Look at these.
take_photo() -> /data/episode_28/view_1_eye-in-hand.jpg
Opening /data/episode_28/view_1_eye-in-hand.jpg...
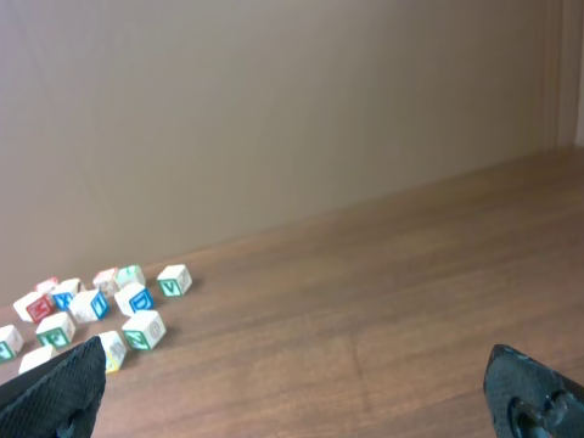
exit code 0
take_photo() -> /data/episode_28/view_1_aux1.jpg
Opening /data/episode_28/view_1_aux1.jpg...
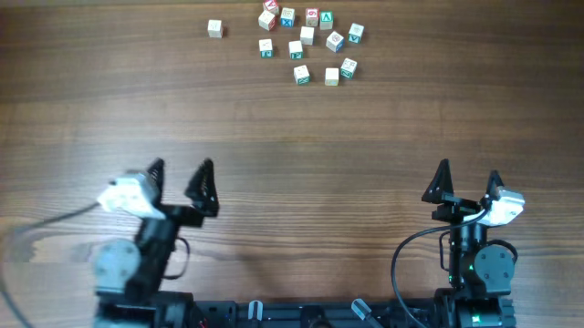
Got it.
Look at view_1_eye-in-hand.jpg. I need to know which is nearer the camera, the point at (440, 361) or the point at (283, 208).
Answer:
The point at (440, 361).
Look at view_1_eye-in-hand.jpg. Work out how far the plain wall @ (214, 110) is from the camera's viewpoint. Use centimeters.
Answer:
Estimated at 56.9 centimeters.
